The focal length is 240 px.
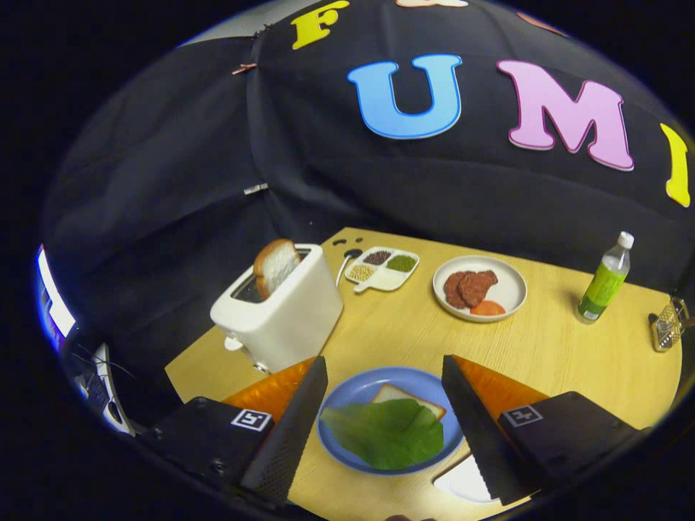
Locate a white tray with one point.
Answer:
(465, 481)

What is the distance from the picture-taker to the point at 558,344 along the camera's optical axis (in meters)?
0.256

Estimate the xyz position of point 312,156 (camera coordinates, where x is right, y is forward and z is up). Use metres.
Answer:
(-0.135, 0.752, 0.413)

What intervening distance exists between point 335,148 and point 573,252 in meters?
0.777

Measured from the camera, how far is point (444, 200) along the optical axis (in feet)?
1.882

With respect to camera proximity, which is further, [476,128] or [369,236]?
[369,236]

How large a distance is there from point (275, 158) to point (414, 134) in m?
0.554

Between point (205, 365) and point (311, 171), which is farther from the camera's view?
point (311, 171)

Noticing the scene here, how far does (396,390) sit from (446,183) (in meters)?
0.543

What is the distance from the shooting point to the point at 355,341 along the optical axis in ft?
1.300

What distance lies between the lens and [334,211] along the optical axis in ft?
2.764

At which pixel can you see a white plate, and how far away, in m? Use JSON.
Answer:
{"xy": [507, 289], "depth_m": 0.405}

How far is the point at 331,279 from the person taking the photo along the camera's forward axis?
0.411m

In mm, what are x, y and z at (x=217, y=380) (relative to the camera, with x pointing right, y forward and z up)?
(-273, 362, -262)

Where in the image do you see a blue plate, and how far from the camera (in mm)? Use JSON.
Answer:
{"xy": [351, 391], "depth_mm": 288}

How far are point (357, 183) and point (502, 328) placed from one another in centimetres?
61.1

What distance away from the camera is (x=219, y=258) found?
823mm

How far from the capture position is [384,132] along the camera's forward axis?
1.811 ft

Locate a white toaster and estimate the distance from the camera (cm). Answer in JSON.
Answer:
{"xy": [286, 311], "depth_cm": 30.4}

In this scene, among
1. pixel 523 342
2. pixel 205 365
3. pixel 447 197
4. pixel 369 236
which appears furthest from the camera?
pixel 369 236

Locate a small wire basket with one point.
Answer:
(667, 324)

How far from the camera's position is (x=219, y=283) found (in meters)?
0.837

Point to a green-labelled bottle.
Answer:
(604, 282)
